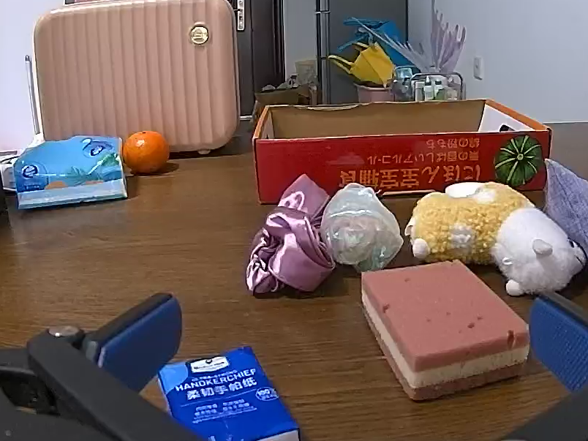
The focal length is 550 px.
Is the pink-and-cream layered sponge block more than 200mm wide, edge to edge?
A) No
B) Yes
A)

Which one is less deep in the scene, the brown wooden table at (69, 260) or the small blue handkerchief tissue packet?
A) the brown wooden table
B) the small blue handkerchief tissue packet
B)

